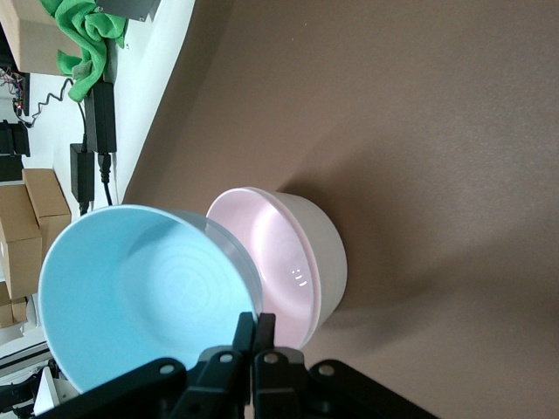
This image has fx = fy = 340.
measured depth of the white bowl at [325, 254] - 0.21 metres
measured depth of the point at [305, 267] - 0.26 metres
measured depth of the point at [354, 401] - 0.09 metres
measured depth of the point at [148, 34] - 0.41 metres
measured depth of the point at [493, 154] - 0.17 metres
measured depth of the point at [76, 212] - 0.84 metres
